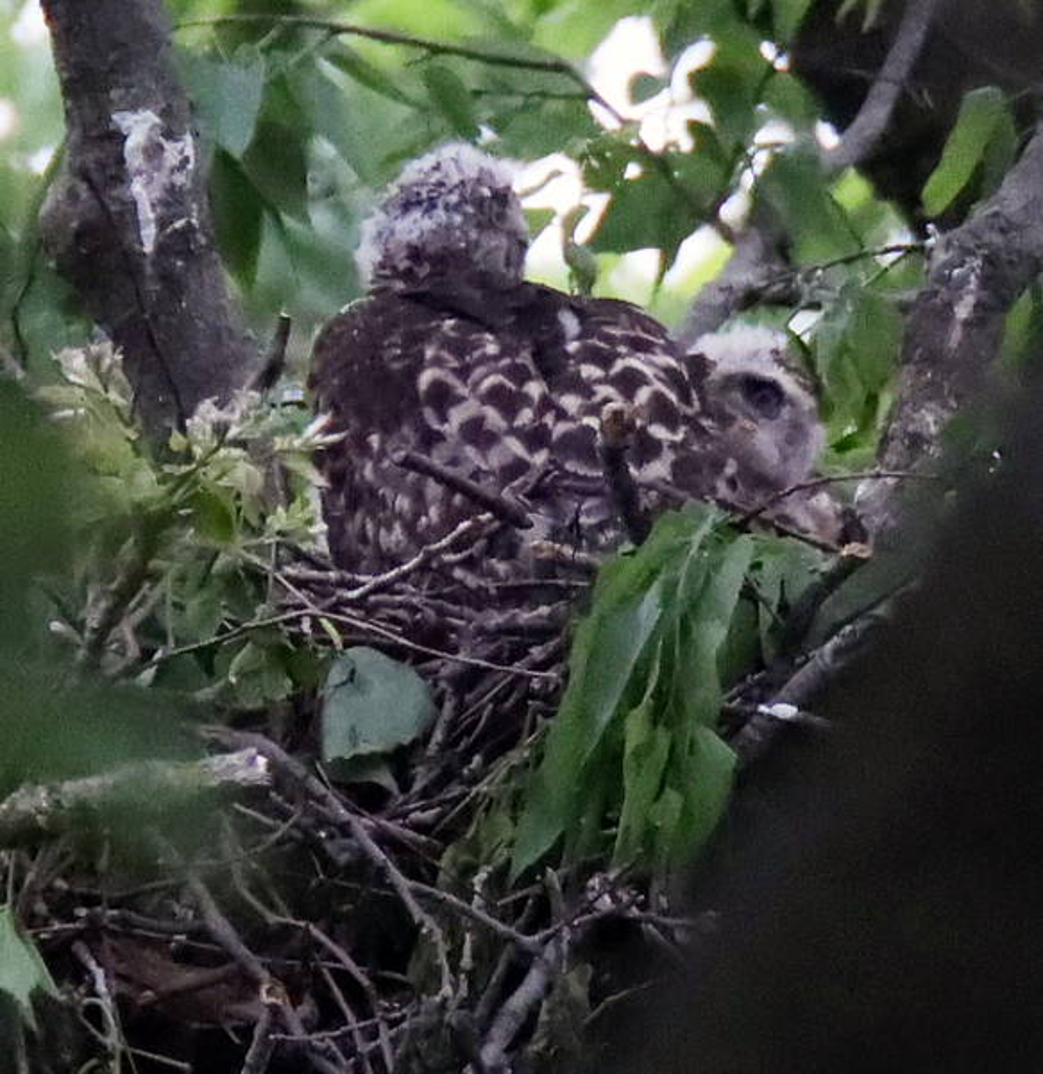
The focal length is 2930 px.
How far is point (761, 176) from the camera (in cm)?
280.0
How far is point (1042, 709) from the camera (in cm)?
113.4
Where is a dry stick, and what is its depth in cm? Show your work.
Position in the image: (360, 840)
Opposite edges: (217, 729), (449, 994)
Size in pixels = sqrt((449 - 217)^2 + (994 - 729)^2) = 352 px
Physical size ≈ 25.7 cm
Distance = focal length * physical size / size in pixels = 2930 * 25.7 / 352 = 213.9 cm
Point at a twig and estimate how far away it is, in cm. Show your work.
Position in the image: (831, 482)
Opposite edges: (736, 519), (936, 475)
Size in pixels = sqrt((936 - 736)^2 + (519 - 475)^2) = 205 px
Physical size ≈ 15.2 cm
Distance = focal length * physical size / size in pixels = 2930 * 15.2 / 205 = 217.2 cm
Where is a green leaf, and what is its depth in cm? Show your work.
Position in the image: (641, 777)
Opposite edges: (627, 861), (650, 691)
Size in pixels = sqrt((650 - 627)^2 + (861 - 691)^2) = 172 px
Physical size ≈ 11.1 cm
Distance = focal length * physical size / size in pixels = 2930 * 11.1 / 172 = 189.1 cm
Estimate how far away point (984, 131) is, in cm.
256.3
